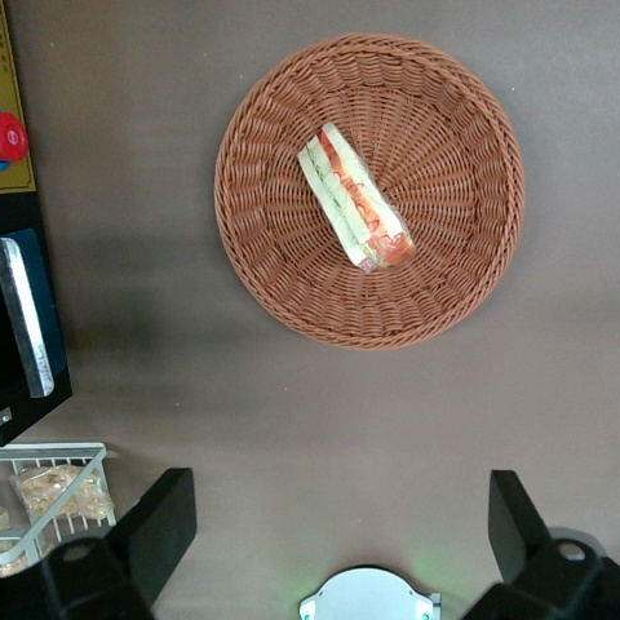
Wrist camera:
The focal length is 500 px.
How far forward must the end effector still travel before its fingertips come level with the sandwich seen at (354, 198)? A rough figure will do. 0.29 m
